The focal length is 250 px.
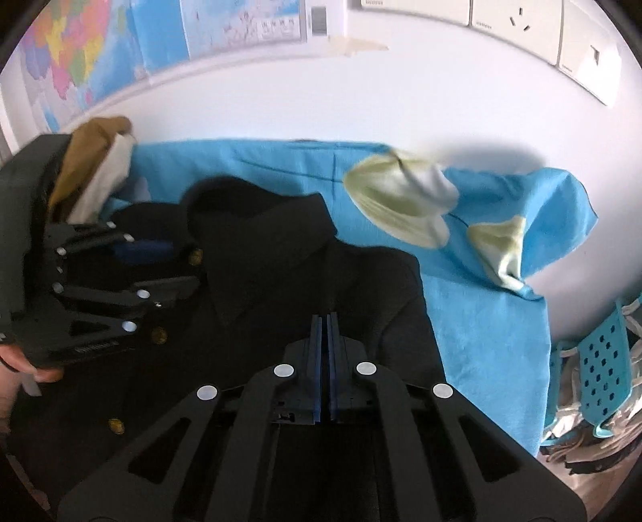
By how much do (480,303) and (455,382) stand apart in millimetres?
69

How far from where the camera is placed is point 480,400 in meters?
0.118

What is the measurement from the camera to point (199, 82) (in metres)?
0.188

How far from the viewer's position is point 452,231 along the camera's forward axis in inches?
8.54

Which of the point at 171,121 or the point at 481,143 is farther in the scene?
the point at 171,121

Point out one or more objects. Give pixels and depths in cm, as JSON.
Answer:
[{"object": "blue sheet", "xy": [482, 321], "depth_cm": 15.5}]

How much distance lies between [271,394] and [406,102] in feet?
0.717

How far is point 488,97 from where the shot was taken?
0.441 ft

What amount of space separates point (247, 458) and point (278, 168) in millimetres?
244

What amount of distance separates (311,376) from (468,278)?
0.577 feet

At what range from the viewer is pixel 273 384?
6.9 centimetres

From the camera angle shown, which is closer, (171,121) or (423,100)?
(423,100)

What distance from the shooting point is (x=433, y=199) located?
0.215 metres

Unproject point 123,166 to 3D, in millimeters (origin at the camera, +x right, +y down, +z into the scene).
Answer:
(-284, -133, 247)

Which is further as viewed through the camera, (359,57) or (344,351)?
(359,57)

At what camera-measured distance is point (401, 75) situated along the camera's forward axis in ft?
0.491

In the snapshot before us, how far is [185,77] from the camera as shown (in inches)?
7.17

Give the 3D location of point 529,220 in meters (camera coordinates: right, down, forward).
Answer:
(0.173, -0.032, 0.149)
